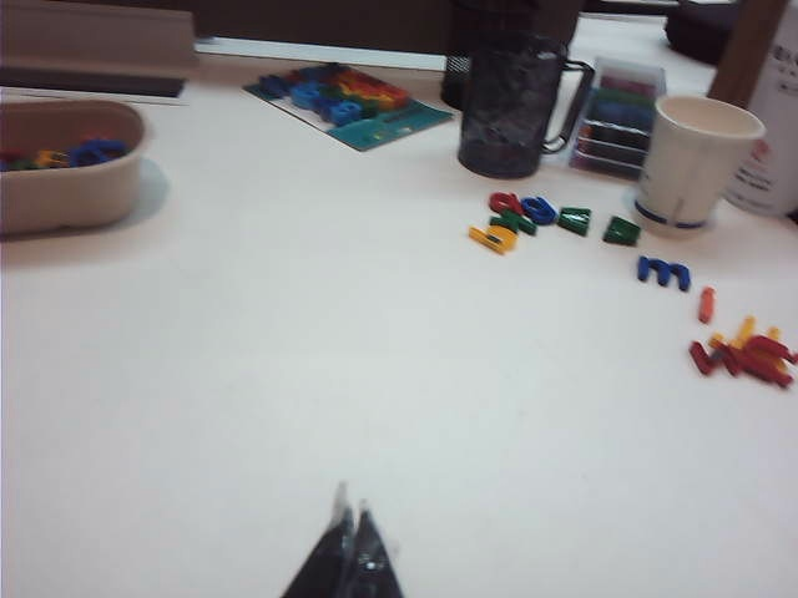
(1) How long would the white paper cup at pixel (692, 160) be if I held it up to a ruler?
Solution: 96 mm.
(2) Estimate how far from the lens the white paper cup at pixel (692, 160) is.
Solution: 381 mm.
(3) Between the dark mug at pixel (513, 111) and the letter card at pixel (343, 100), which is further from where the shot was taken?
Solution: The letter card.
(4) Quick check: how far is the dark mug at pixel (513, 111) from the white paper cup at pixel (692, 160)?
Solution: 134 mm.
